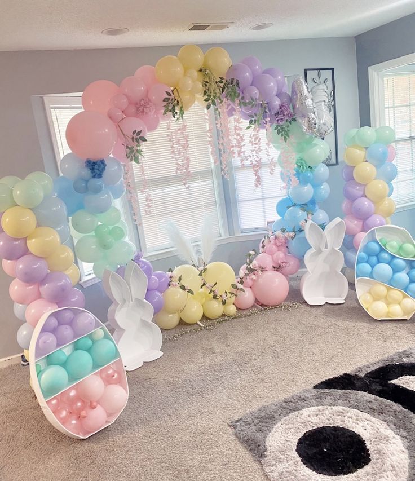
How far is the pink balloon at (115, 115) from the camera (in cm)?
288.5
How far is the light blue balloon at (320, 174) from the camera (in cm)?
384.0
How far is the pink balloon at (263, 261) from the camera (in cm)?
388.7
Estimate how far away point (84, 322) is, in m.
2.518
